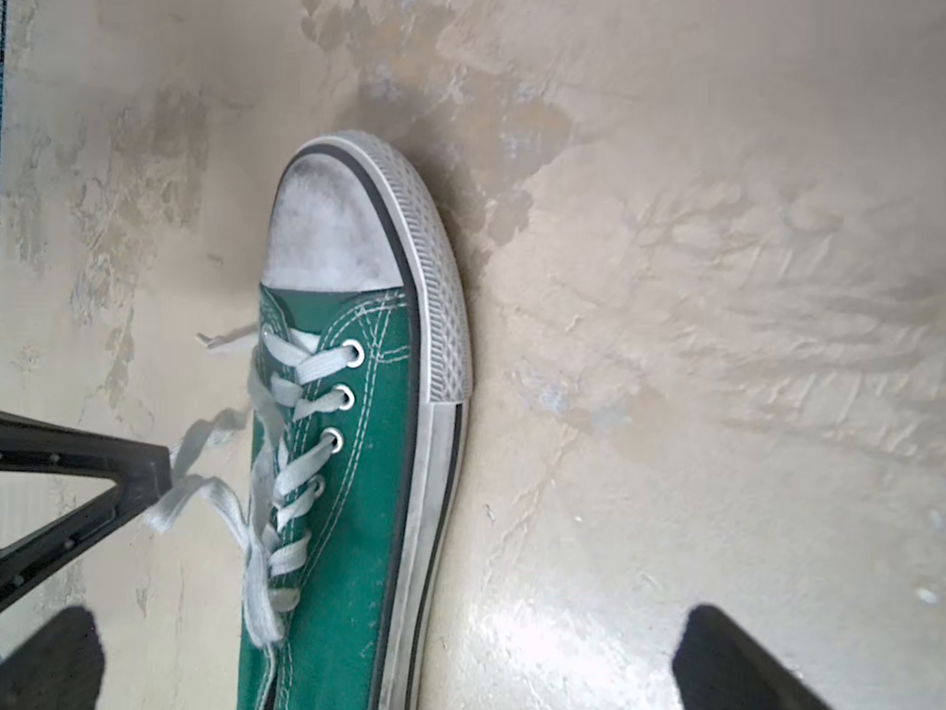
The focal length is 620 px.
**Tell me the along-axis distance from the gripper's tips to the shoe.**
12.1 centimeters.

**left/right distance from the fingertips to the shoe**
Left by 0.8 centimeters.

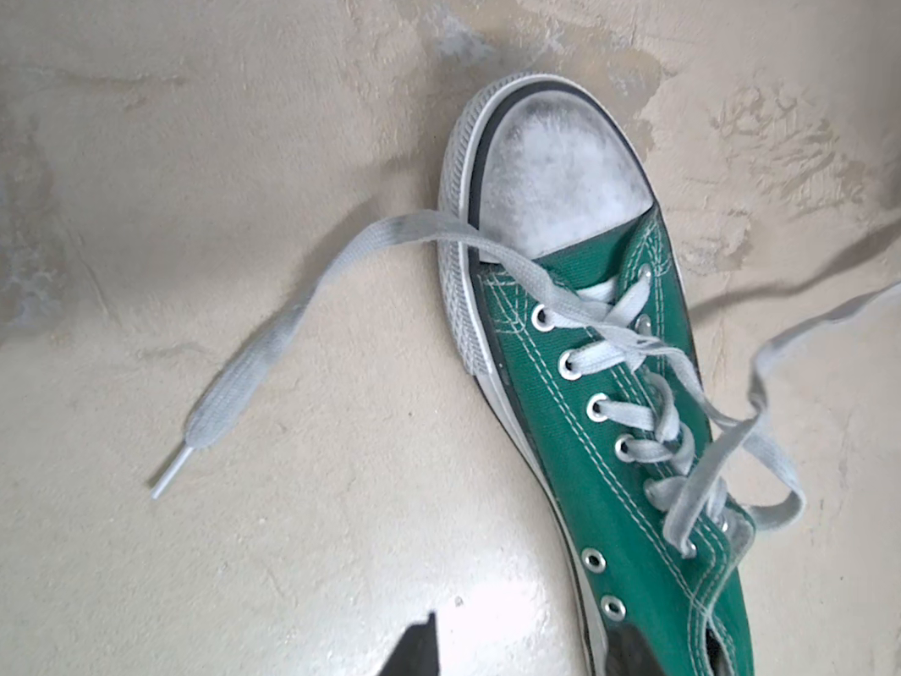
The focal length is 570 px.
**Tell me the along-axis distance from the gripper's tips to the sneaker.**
10.3 centimeters.

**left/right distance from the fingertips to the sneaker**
Right by 1.4 centimeters.

